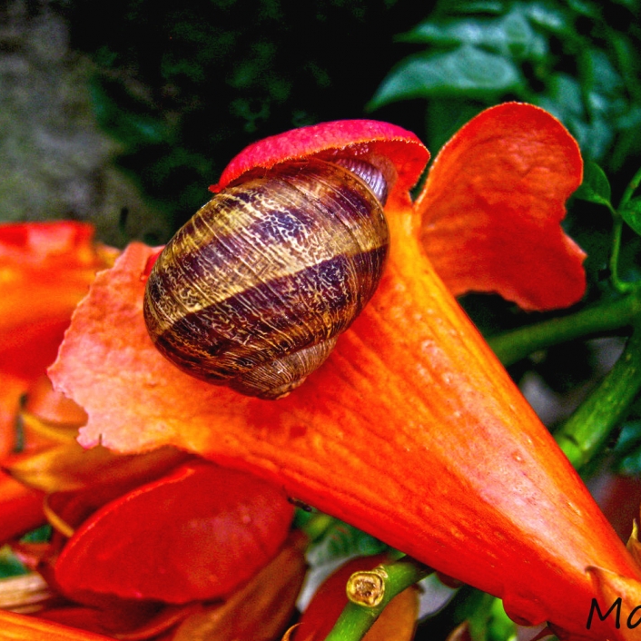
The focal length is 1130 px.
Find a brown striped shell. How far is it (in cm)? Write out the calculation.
Position in the image: (271, 274)
Edge pixels: (174, 363), (379, 172)
Span in pixels = √((379 − 174)² + (363 − 172)²) = 280 px
Actual span ≈ 3.0 cm
Depth = focal length × actual span / span in pixels = 1130 × 3.0 / 280 = 12.1 cm
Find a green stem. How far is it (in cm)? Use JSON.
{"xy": [584, 322], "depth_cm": 15.3}
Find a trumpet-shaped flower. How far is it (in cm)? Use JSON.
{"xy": [395, 371], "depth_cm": 13.1}
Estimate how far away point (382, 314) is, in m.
0.133
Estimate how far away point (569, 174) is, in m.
0.137
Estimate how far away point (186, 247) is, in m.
0.122
